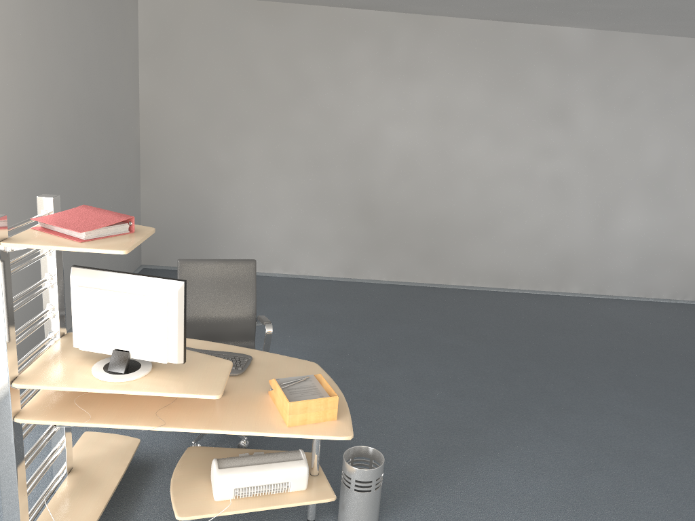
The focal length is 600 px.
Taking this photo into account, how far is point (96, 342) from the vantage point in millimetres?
2598

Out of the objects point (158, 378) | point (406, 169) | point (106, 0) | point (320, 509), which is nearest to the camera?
point (158, 378)

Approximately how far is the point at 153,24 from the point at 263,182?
1990 mm

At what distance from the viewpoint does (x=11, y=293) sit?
2.38 metres

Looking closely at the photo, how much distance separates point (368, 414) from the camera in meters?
4.14

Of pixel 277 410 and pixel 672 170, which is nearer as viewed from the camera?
pixel 277 410

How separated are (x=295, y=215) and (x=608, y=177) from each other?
3.60 m

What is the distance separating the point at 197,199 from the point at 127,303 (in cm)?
445

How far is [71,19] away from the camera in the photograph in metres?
4.71

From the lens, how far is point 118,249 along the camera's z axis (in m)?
2.28

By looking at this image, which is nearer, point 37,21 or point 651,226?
point 37,21

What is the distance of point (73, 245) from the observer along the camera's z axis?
2.29m

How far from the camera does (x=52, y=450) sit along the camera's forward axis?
295 centimetres

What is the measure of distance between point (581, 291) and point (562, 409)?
3140 millimetres

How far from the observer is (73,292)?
2575 mm

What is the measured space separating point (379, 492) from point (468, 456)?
95 centimetres

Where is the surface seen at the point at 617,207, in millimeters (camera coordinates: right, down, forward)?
(3135, -610, 6976)

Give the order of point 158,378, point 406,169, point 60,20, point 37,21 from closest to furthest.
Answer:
point 158,378, point 37,21, point 60,20, point 406,169

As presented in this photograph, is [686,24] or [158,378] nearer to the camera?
[158,378]

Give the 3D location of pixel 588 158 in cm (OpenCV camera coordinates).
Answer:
(273, -116, 681)

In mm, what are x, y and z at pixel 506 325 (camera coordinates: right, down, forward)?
(1600, 658, 6051)

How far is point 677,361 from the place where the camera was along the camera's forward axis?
5.48 meters

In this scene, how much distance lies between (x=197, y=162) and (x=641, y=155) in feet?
16.4
